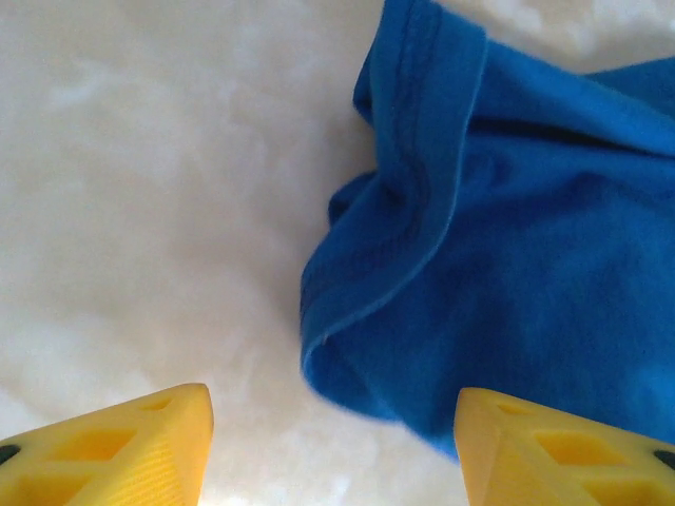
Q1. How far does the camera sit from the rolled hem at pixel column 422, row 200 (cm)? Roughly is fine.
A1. 10cm

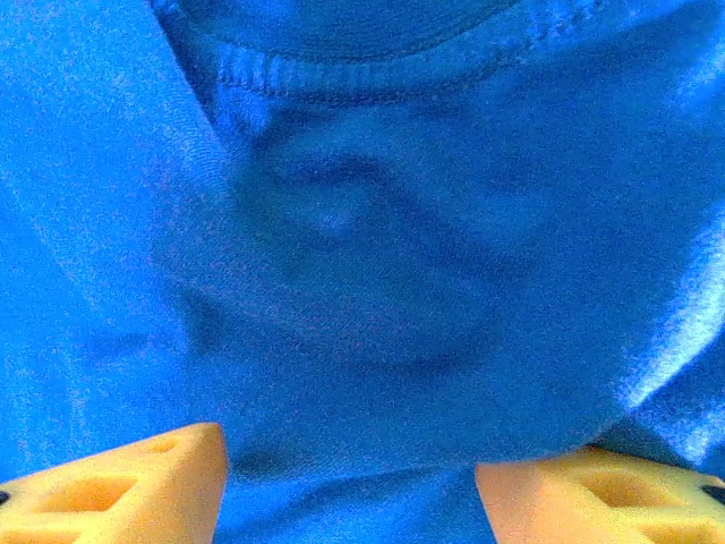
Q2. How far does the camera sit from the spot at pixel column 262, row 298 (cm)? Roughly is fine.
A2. 10cm

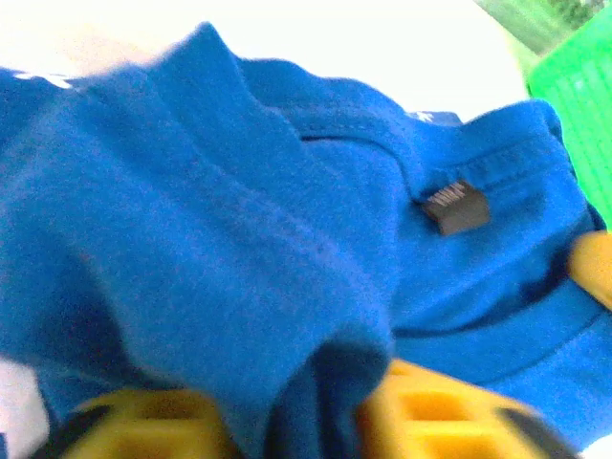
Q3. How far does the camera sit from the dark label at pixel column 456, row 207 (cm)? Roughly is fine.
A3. 12cm

